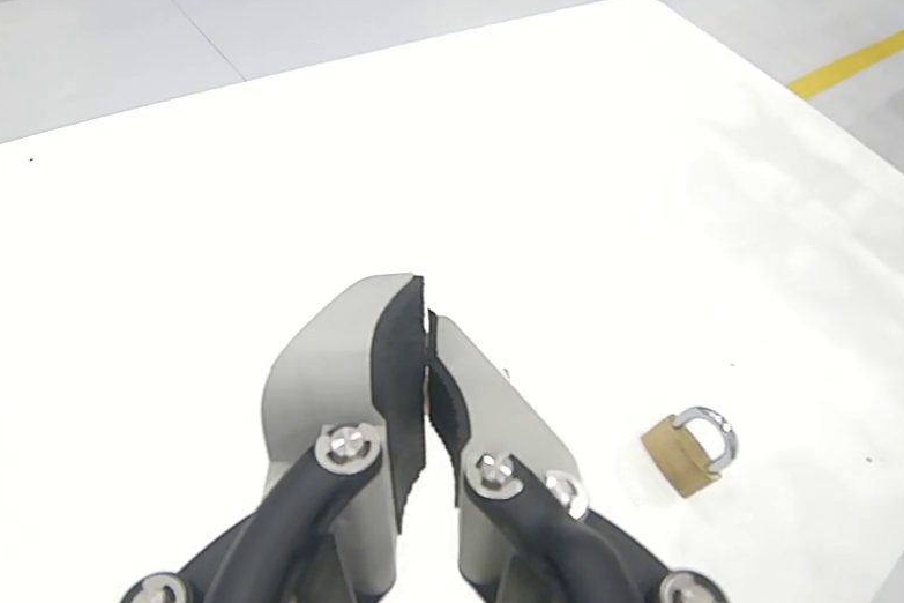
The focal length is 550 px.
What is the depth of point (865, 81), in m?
2.23
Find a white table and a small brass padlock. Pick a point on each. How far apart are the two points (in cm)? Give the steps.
White table: pixel (92, 268), depth ≈ 35.3 cm
Small brass padlock: pixel (688, 453), depth ≈ 32.3 cm
Offset across the image ≈ 39.0 cm
Depth offset = 35.3 - 32.3 = 3.0 cm
Straight-line distance = √(offset across the image² + depth offset²) = √(39.0² + 3.0²) = 39.1 cm
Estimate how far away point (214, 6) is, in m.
1.59
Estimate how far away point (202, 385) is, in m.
0.32
